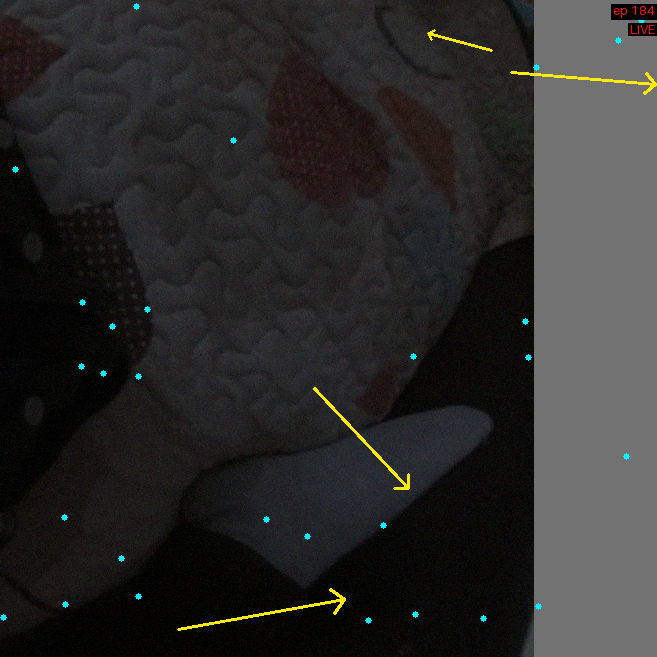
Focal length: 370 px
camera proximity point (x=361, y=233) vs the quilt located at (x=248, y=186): quilt located at (x=248, y=186)
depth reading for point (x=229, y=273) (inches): 7
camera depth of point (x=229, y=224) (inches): 7
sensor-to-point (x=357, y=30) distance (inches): 8
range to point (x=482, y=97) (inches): 12
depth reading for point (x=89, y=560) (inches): 6
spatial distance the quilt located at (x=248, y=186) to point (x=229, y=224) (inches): 1
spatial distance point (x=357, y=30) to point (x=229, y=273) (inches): 8
